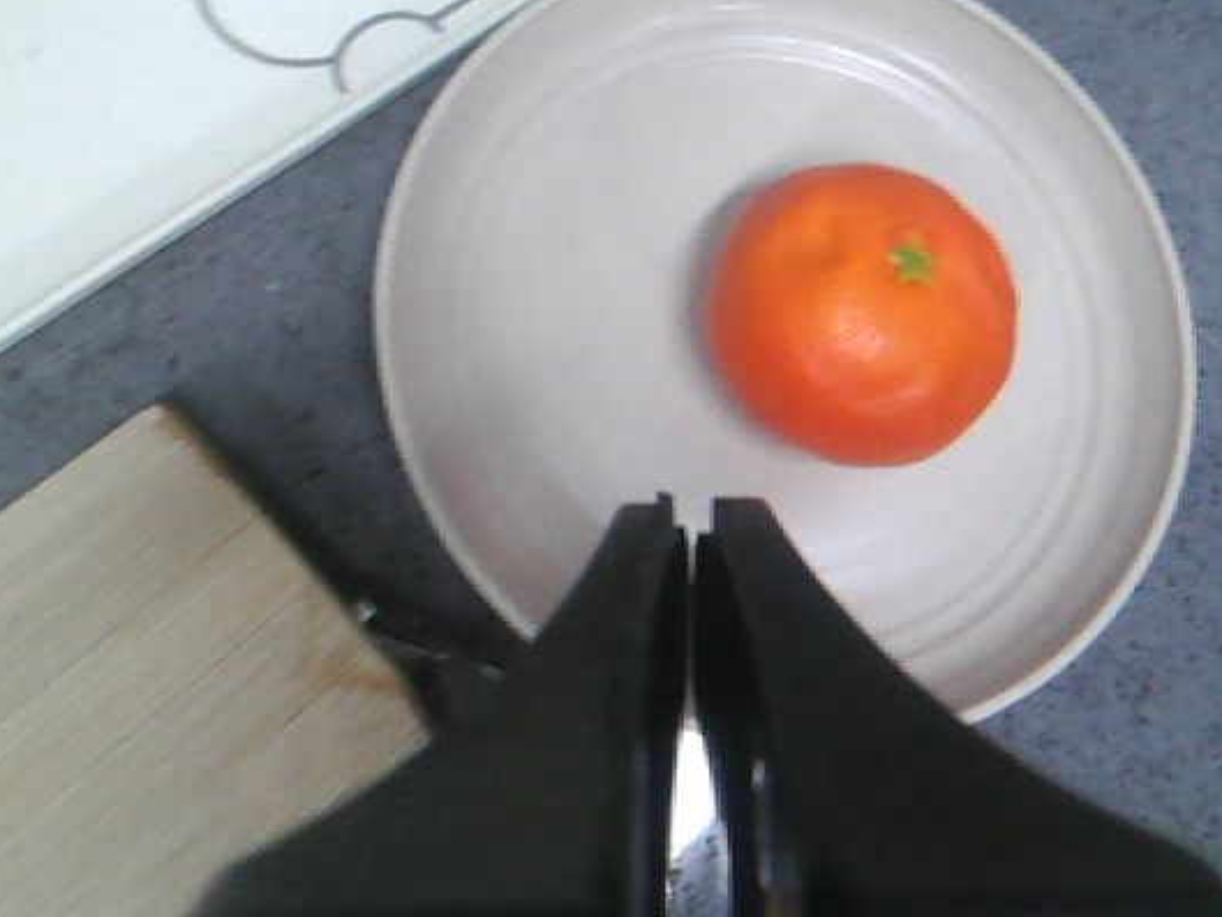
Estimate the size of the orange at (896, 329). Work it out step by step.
Physical size ~ 6.8 cm
Edge pixels: (727, 245), (1002, 382)
Size in the image = sqrt((1002 - 727)**2 + (382 - 245)**2) = 307 px
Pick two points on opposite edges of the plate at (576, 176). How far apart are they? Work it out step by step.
Physical size ~ 19.7 cm
Edge pixels: (385, 233), (1192, 388)
Size in the image = sqrt((1192 - 385)**2 + (388 - 233)**2) = 822 px
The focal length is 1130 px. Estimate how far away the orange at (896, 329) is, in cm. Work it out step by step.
Depth = focal length * physical size / size in the image = 1130 * 6.8 / 307 = 25.0 cm
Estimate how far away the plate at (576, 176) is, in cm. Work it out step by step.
Depth = focal length * physical size / size in the image = 1130 * 19.7 / 822 = 27.1 cm
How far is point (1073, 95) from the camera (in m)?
0.294
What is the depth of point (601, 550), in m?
0.109
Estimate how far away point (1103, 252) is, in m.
0.298
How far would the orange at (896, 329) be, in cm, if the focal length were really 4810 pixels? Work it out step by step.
Depth = focal length * physical size / size in the image = 4810 * 6.8 / 307 = 106.5 cm
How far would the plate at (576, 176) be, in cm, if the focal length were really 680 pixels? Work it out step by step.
Depth = focal length * physical size / size in the image = 680 * 19.7 / 822 = 16.3 cm
